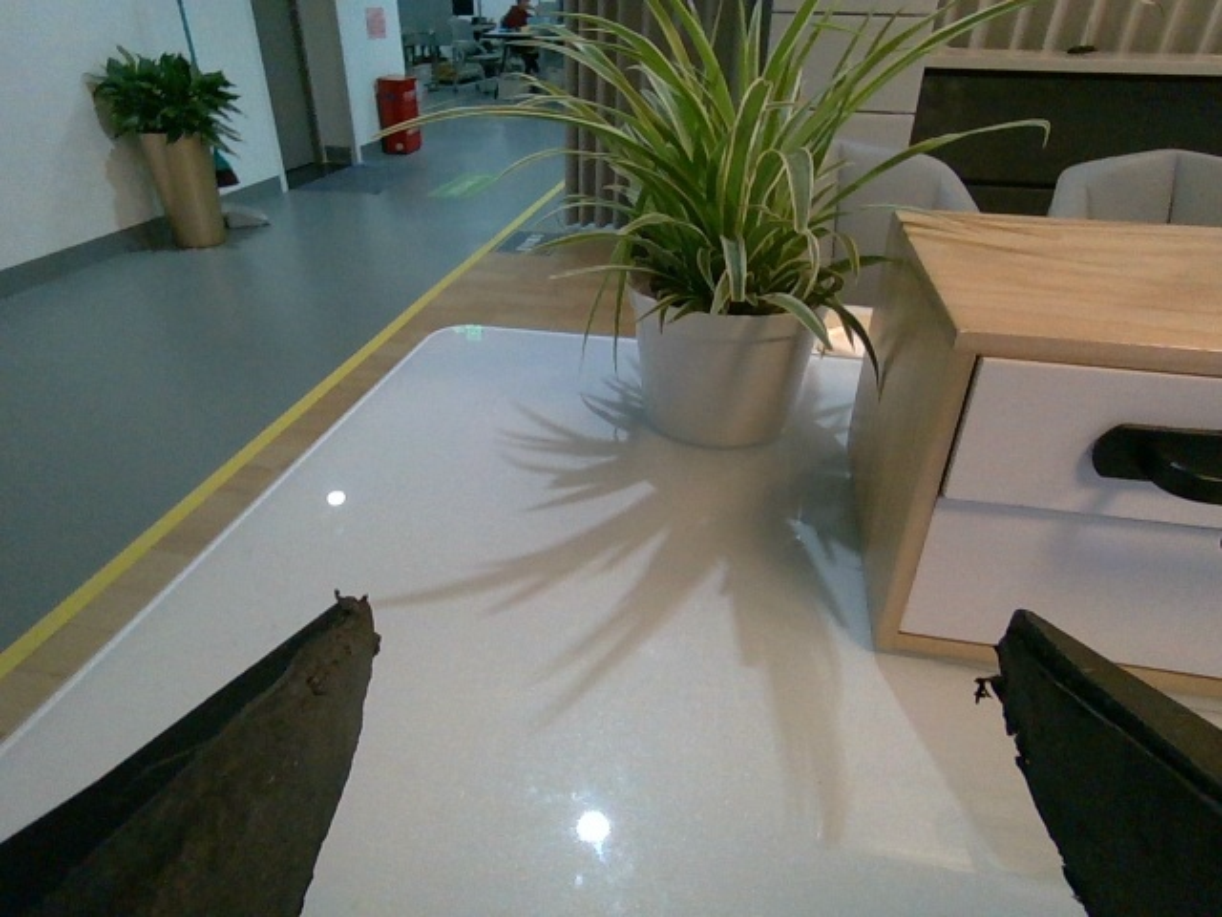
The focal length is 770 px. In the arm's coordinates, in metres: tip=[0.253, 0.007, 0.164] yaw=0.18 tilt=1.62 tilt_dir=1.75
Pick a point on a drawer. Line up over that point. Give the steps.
Drawer: at (1043, 436)
Going straight down, the gripper lands: below the image
Error right in the image ≈ 0.207 m
Error up in the image ≈ 0.255 m
Image right, in the arm's axes = (cos(yaw), sin(yaw)) = (cos(0.18), sin(0.18)) = (0.984, 0.179)
Image up, in the arm's axes = (-sin(yaw), cos(yaw)) = (-0.179, 0.984)
Move = error right · image right + error up · image up = 0.207 · (0.984, 0.179) + 0.255 · (-0.179, 0.984) = (0.158, 0.288) m
Goal = tip + move = (0.253, 0.007) + (0.158, 0.288) = (0.411, 0.295) m
Distance to move = √(0.158² + 0.288²) = 0.328 m
Lined up before the move (within 0.02 m)? 0.328 ≥ 0.02, so no
